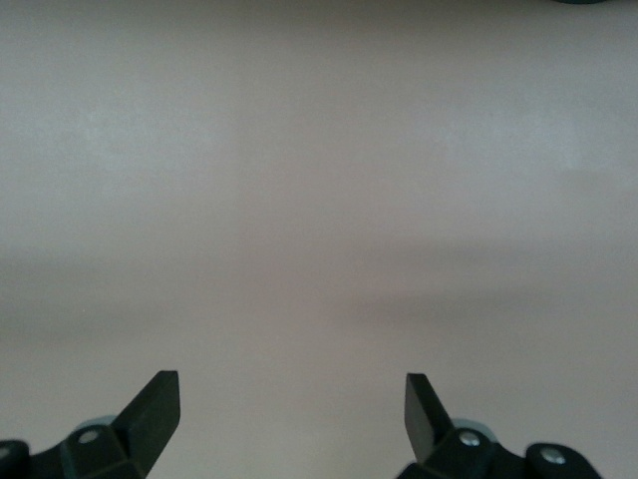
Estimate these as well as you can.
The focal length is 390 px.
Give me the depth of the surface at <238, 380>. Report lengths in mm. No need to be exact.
576
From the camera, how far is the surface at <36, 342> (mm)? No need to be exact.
548
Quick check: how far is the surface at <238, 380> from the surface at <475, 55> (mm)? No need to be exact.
572
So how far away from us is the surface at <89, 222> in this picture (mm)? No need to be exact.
527
